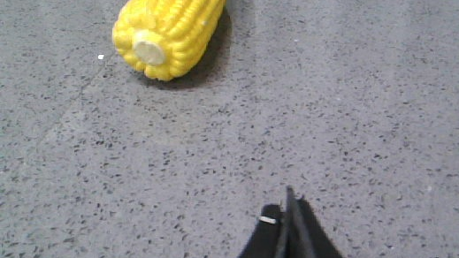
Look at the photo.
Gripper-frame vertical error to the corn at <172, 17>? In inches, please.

The gripper should go 1.5 inches up.

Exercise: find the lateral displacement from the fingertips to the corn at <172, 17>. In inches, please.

From here, 2.5 inches left.

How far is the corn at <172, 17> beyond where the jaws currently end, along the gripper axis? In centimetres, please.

Approx. 14.5 centimetres.

